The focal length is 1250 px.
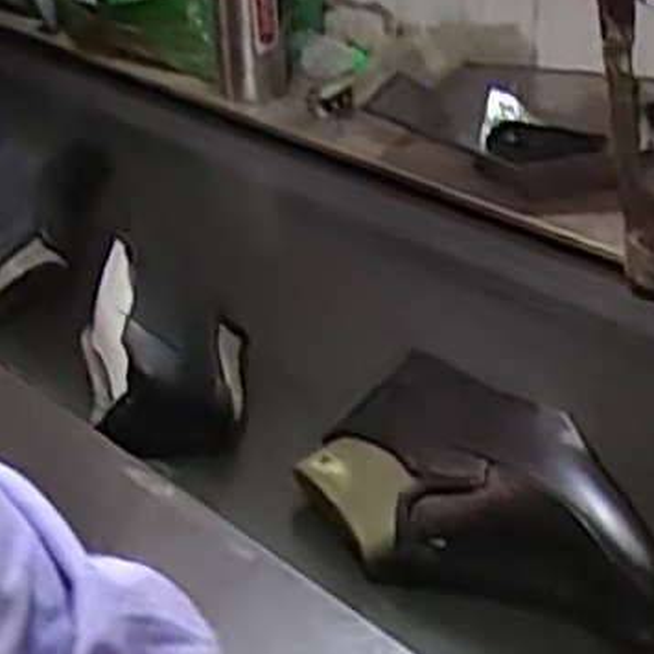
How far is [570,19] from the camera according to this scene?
1.236m

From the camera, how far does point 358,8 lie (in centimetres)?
146.2

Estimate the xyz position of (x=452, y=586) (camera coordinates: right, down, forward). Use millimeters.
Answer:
(76, 157, 746)

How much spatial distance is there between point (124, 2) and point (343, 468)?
835 millimetres

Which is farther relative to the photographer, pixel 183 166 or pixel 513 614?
pixel 183 166

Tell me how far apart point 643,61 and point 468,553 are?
0.587m

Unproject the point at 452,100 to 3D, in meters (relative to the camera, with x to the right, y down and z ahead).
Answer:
(0.123, -0.222, 1.249)

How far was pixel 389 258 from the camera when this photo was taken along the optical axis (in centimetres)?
116.8

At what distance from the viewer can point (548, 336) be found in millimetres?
1032

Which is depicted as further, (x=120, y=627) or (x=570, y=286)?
(x=570, y=286)

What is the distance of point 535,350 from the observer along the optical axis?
1039 millimetres

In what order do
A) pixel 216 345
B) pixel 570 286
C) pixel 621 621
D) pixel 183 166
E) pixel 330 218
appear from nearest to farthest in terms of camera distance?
1. pixel 621 621
2. pixel 216 345
3. pixel 570 286
4. pixel 330 218
5. pixel 183 166

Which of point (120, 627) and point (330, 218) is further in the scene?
point (330, 218)

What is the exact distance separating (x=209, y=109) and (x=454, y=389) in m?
0.730

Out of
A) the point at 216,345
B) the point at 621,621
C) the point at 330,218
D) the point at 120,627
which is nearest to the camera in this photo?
the point at 120,627

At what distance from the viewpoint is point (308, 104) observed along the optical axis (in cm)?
137.2

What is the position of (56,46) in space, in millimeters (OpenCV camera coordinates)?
(-344, -355, 1621)

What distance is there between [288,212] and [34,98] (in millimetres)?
477

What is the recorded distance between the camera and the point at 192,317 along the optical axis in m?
0.940

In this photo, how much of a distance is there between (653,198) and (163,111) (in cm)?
60.2

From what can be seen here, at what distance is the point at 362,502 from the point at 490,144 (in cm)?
53.8

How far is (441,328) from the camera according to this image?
1.115 metres

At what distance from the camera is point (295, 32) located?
142.0 centimetres
